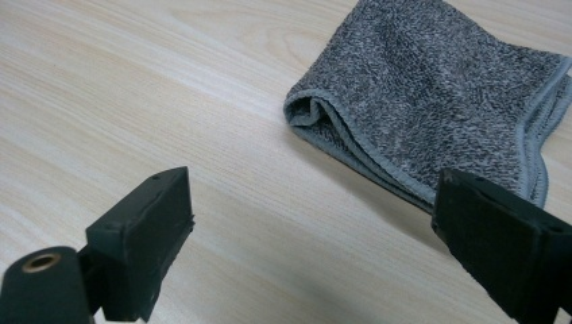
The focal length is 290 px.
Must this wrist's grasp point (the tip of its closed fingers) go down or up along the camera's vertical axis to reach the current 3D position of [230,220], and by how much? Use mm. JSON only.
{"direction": "down", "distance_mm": 24}

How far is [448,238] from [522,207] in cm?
2.3

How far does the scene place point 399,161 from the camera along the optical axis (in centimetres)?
14.7

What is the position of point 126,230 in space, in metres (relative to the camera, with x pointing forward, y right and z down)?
(0.061, -0.033, 0.014)

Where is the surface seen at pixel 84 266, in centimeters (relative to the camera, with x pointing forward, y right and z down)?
(6.2, -4.3, 2.2)

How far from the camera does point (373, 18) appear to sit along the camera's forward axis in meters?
0.187

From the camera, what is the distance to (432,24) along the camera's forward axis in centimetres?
17.4

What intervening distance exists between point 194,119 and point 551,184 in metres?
0.209

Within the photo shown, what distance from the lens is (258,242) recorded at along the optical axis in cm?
14.9

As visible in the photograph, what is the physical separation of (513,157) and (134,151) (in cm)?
20.1

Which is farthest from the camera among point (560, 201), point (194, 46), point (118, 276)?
point (194, 46)

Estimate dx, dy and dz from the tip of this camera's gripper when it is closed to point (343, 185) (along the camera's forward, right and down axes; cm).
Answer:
(5.0, 2.3, 0.7)

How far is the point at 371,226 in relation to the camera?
15.3 centimetres

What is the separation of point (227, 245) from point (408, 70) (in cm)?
13.9

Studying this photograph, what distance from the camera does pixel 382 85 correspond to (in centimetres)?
17.8

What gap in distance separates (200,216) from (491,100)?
0.177 metres

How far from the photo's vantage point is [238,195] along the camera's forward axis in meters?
0.160

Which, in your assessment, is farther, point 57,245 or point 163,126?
point 163,126

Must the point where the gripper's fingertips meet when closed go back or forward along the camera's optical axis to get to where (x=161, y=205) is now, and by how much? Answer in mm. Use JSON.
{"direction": "back", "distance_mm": 38}

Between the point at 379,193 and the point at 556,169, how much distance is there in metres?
0.106

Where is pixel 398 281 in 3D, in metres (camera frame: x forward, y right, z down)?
(0.142, 0.055, 0.058)

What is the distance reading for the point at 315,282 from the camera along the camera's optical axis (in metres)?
0.141

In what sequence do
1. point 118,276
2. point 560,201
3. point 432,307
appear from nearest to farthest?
point 118,276 → point 432,307 → point 560,201

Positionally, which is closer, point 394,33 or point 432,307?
point 432,307

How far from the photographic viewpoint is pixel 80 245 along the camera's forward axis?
0.481ft

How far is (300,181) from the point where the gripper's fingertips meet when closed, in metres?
0.051

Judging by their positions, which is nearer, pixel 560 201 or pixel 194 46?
pixel 560 201
